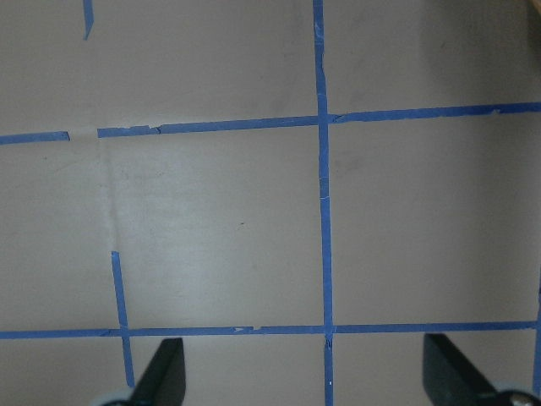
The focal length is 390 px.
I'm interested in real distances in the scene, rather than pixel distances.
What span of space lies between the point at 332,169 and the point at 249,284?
0.532ft

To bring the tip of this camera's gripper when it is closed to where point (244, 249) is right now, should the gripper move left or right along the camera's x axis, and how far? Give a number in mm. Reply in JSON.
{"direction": "left", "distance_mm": 43}

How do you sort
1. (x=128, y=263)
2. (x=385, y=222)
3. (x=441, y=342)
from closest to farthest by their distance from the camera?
1. (x=441, y=342)
2. (x=385, y=222)
3. (x=128, y=263)

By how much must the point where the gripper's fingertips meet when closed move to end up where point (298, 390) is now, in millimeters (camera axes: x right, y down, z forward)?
(20, 168, 314)

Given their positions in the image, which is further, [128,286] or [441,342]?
[128,286]

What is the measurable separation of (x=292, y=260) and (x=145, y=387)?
0.340 m

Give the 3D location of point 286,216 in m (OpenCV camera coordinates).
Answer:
(0.015, 0.015, 0.438)

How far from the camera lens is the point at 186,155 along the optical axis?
1.424 feet

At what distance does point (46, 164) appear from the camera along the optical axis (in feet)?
1.469

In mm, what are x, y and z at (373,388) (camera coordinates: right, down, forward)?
(120, 221, 467)

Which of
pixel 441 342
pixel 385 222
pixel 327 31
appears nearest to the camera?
pixel 441 342

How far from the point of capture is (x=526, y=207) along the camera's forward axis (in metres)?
0.418

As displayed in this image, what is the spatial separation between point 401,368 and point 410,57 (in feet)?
1.138

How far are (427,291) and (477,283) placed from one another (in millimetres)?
55

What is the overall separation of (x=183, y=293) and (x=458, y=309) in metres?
0.315

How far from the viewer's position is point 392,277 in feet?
1.450

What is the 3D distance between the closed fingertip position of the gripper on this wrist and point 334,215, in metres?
0.283

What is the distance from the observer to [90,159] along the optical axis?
44.3 centimetres

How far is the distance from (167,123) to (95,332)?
10.68 inches

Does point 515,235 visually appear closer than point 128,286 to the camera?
Yes

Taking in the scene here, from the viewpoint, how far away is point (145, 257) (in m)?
0.458

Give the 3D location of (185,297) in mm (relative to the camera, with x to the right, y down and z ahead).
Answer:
(-102, 111, 464)

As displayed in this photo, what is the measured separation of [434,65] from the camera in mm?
400

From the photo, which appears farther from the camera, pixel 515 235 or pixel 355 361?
pixel 355 361

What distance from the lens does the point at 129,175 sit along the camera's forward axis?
0.443 meters

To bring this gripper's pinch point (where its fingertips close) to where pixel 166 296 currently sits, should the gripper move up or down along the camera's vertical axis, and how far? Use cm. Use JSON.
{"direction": "down", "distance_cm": 5.3}

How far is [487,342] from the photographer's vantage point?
1.468 feet
